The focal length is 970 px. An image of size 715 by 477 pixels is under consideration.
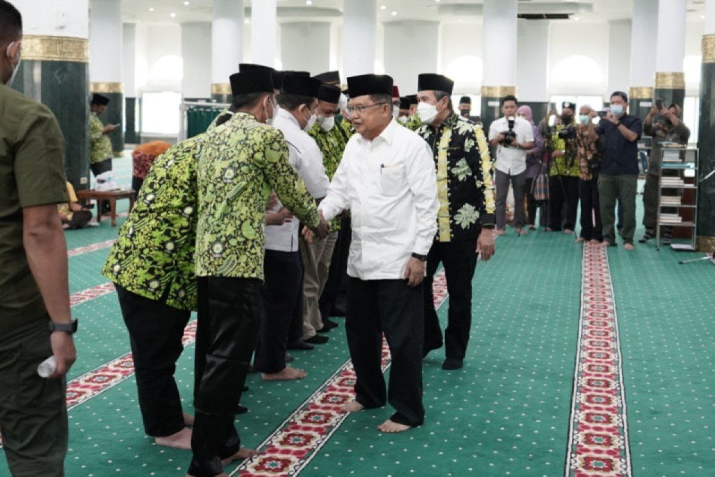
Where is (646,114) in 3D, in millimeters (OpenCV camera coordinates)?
(5975, -2566, 20000)

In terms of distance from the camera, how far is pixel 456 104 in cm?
2933

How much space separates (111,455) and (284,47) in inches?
927

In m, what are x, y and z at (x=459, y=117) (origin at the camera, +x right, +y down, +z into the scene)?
(0.49, -0.59, 4.71)

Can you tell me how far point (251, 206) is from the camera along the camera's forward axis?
310 cm

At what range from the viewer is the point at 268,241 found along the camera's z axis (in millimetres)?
4180

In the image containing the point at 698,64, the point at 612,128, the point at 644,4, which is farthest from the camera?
the point at 698,64

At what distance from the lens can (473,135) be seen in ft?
15.2

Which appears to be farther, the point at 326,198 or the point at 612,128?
the point at 612,128

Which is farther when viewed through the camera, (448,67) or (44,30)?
(448,67)

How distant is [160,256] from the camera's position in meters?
3.29

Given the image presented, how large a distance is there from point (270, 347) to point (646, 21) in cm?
1765

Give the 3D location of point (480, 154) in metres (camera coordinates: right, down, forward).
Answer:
(0.59, -0.40, 4.63)

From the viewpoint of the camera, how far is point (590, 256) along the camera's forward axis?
8.91 metres

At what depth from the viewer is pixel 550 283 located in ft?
24.6

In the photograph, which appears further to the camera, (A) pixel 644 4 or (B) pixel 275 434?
(A) pixel 644 4

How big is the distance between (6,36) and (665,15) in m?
14.8

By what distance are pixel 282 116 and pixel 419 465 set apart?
1.89 meters

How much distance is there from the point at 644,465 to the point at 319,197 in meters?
2.01

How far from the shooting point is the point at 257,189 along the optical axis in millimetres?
3129

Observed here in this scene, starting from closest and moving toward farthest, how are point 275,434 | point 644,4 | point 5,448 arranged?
point 5,448 → point 275,434 → point 644,4

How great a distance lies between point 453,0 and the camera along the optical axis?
2233 centimetres

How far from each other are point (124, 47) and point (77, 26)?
67.3 feet
